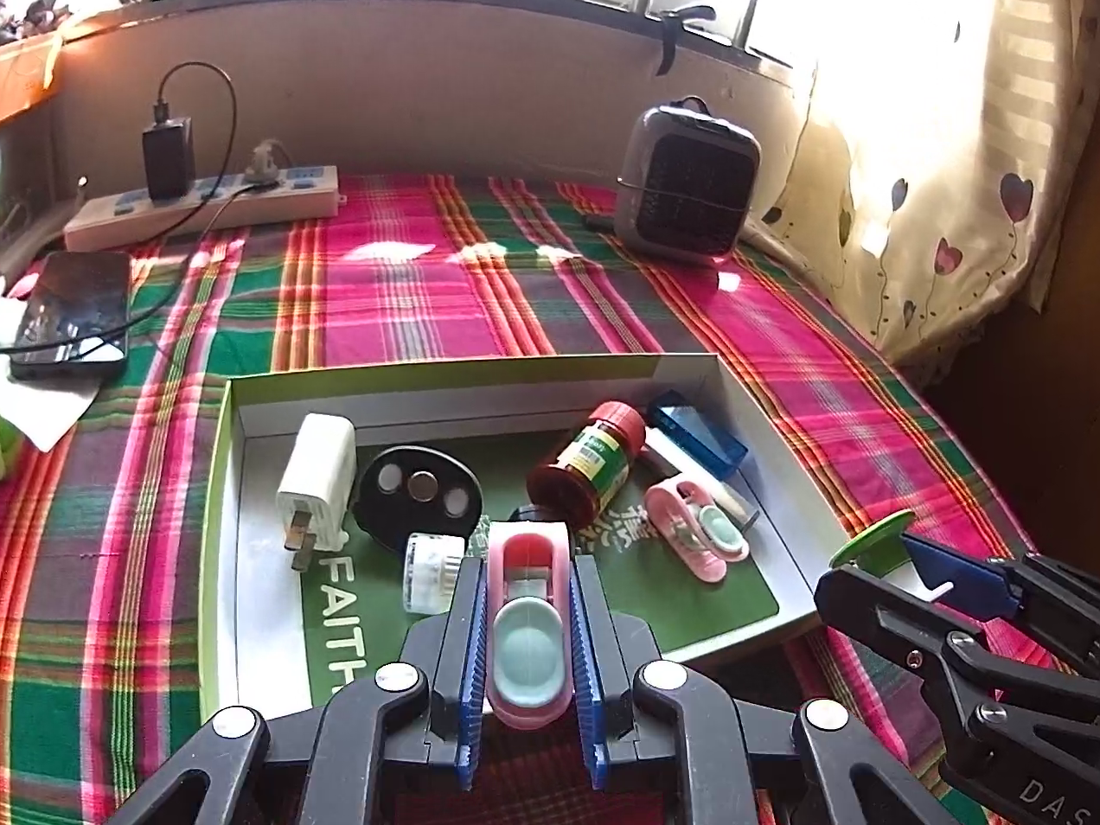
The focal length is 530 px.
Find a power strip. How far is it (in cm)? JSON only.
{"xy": [204, 207], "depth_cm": 35.0}
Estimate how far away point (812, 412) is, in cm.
31.9
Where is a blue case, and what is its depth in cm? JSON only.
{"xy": [695, 434], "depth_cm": 25.1}
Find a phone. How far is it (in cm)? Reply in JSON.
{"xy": [73, 316], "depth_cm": 23.1}
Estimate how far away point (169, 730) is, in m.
0.13
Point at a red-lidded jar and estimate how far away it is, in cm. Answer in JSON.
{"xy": [587, 461], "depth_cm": 20.3}
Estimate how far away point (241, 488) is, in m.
0.20
